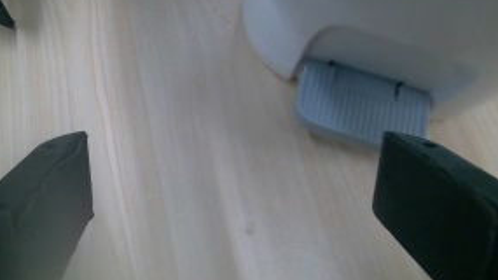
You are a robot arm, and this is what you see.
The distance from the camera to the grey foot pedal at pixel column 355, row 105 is 7.8 inches.
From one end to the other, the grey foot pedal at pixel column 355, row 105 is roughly 2.6 inches.
